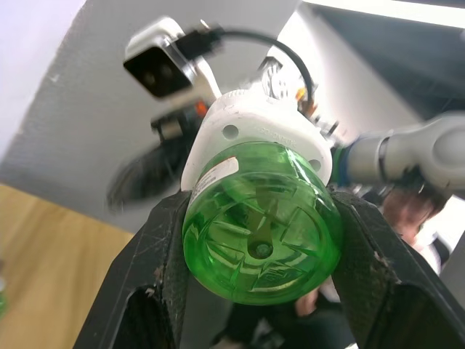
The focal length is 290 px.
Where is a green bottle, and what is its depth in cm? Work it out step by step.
Position in the image: (262, 229)
Edge pixels: (184, 223), (341, 223)
Span in the image = 341 - 184 = 157 px
True span ≈ 4.1 cm
Depth = focal length * true span / span in the image = 290 * 4.1 / 157 = 7.6 cm
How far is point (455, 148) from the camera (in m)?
0.240
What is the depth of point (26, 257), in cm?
35.5
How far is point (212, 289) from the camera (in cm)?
8.1
